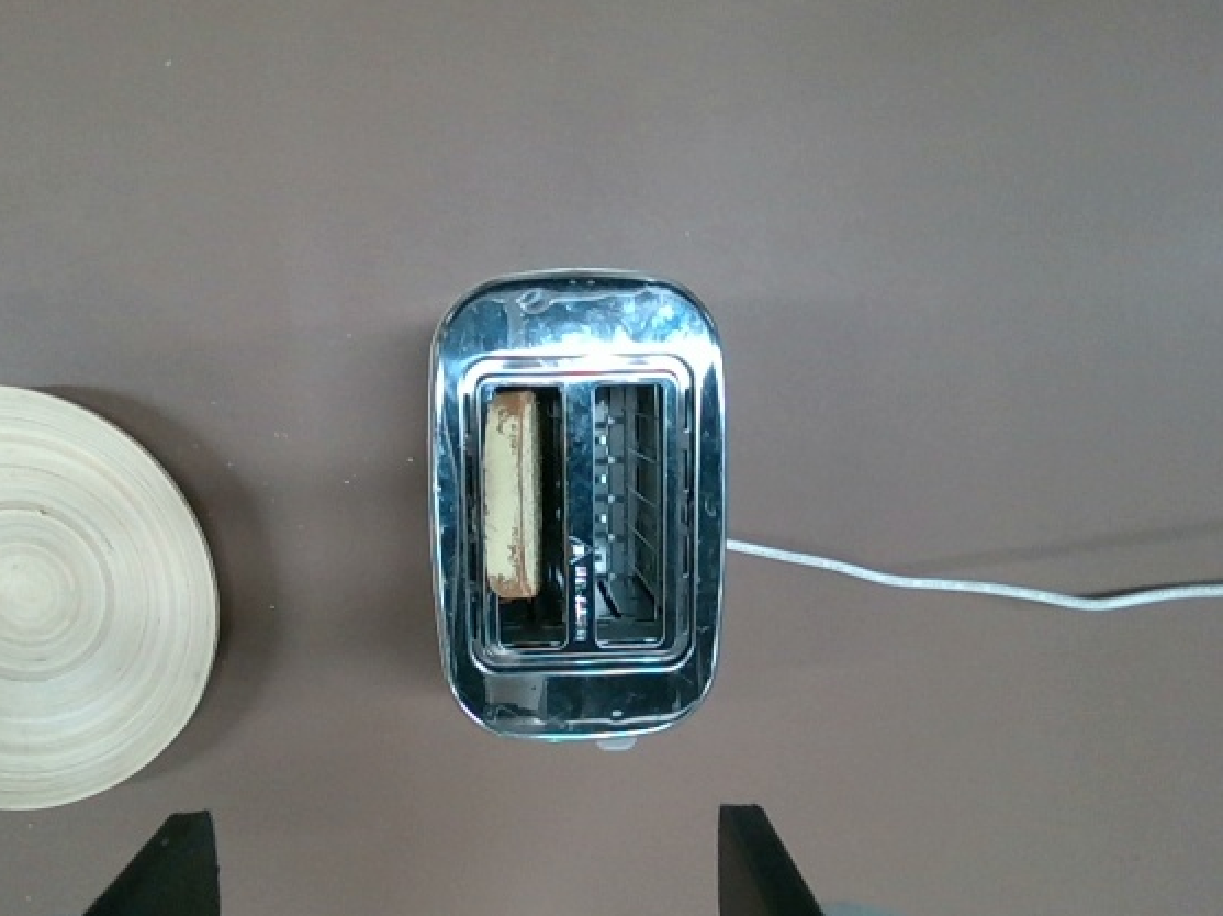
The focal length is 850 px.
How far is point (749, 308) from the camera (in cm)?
60.0
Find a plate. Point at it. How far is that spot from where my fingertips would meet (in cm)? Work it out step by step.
Where the fingertips would meet: pixel (469, 822), depth ≈ 16.4 cm
Plate: pixel (20, 591), depth ≈ 59.7 cm
Ahead = object depth - fingertip depth = 59.7 - 16.4 = 43.3 cm
Right of the fingertips ≈ -34.7 cm
Down from the fingertips ≈ -0.4 cm
Total distance = √(ahead² + right² + down²) = √(43.3² + (-34.7)² + (-0.4)²) = 55.5 cm
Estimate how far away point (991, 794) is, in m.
0.668
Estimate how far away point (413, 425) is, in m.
0.609
